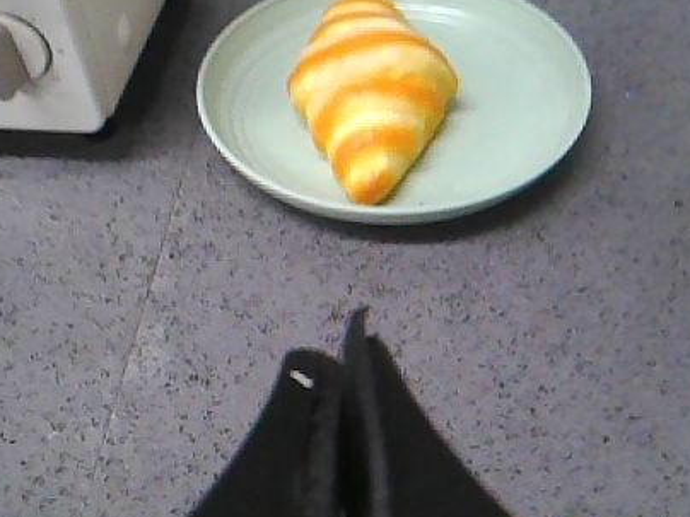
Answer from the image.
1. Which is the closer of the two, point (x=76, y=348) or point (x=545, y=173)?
point (x=76, y=348)
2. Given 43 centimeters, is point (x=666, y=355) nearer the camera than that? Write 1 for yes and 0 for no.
1
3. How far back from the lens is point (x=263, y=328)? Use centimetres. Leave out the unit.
35.5
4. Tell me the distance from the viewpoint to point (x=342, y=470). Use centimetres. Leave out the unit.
9.8
